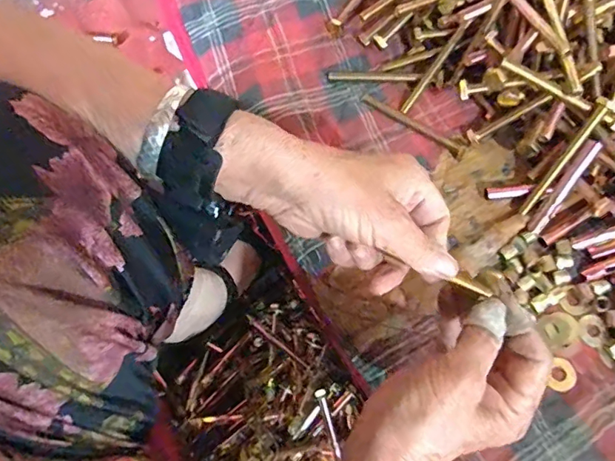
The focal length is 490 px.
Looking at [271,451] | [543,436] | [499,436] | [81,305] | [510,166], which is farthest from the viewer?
[271,451]

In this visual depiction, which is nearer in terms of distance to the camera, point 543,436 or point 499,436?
point 499,436

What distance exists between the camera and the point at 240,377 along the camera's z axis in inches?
21.91

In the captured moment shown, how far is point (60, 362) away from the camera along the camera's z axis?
22.2cm

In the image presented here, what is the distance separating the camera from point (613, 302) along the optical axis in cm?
38.2

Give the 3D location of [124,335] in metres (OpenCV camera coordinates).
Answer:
(-0.092, 0.053, 0.246)

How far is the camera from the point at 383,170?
11.31 inches

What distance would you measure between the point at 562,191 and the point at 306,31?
27.3 centimetres

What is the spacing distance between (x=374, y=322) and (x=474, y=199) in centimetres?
14.0

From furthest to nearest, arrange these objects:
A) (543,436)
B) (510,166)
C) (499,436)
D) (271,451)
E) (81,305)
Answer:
1. (271,451)
2. (510,166)
3. (543,436)
4. (499,436)
5. (81,305)

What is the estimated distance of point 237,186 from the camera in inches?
10.91

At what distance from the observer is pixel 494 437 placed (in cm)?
28.4

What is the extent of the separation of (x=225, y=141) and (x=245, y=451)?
38.8 cm

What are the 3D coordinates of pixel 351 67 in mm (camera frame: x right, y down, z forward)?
(42, -155, 466)

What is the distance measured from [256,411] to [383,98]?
0.359 meters

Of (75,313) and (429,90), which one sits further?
(429,90)

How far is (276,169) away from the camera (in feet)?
0.860

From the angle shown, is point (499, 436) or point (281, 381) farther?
point (281, 381)

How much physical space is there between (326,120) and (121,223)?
0.262 meters

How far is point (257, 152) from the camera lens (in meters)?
0.263

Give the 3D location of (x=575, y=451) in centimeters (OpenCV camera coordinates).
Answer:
(19.1, 15.8, 35.3)

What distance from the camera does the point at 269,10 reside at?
1.577 feet

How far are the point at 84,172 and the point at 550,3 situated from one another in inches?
15.63
